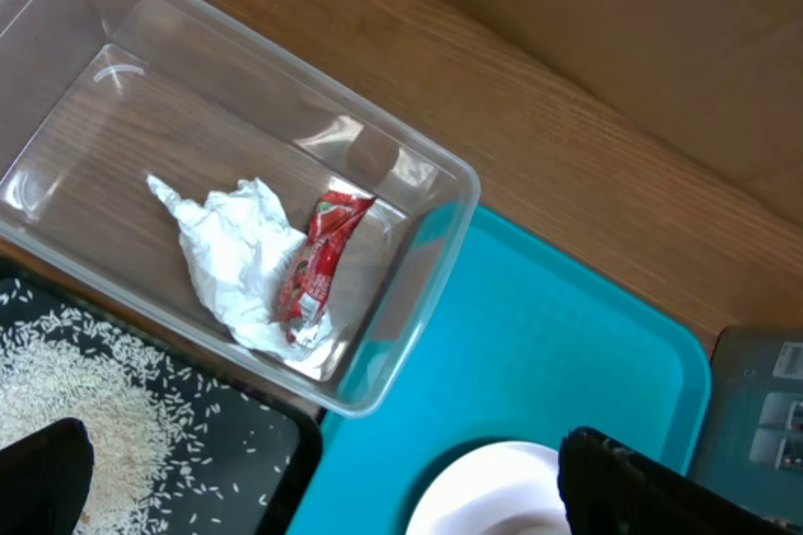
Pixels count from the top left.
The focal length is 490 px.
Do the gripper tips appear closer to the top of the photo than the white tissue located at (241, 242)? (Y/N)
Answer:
N
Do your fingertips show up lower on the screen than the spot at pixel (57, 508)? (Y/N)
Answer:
N
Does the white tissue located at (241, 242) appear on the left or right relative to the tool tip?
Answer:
left
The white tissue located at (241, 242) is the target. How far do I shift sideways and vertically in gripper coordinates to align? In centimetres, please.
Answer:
6.2 centimetres to the left; 6.0 centimetres down
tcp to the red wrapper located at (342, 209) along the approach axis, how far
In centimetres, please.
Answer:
30.4 centimetres
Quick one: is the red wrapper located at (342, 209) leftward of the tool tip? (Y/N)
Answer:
N
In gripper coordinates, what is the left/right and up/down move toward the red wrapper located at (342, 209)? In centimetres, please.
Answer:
1.0 centimetres to the right; 5.4 centimetres down
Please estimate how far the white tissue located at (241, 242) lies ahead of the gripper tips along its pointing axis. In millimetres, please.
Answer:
250 millimetres
